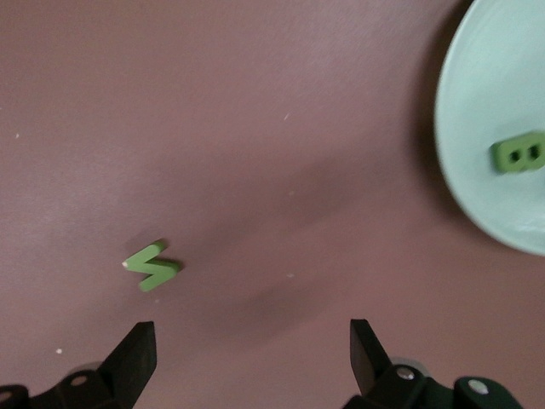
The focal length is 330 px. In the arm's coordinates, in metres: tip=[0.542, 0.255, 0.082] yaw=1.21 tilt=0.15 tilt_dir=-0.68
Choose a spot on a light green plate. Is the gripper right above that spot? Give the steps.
Light green plate: at (490, 93)
Going straight down, the gripper lands at: (264, 256)
Gap right in the picture ≈ 0.148 m
Gap up in the picture ≈ 0.115 m
Picture right, in the arm's axes = (cos(yaw), sin(yaw)) = (cos(1.21), sin(1.21)) = (0.353, 0.936)
Picture up, in the arm's axes = (-sin(yaw), cos(yaw)) = (-0.936, 0.353)
Move = gap right × picture right + gap up × picture up = 0.148 × (0.353, 0.936) + 0.115 × (-0.936, 0.353) = (-0.055, 0.179) m
Goal = tip + move = (0.542, 0.255) + (-0.055, 0.179) = (0.487, 0.434) m
Distance to move = √((-0.055)² + 0.179²) = 0.187 m
Lined up (within 0.02 m)? 0.187 ≥ 0.02, so no
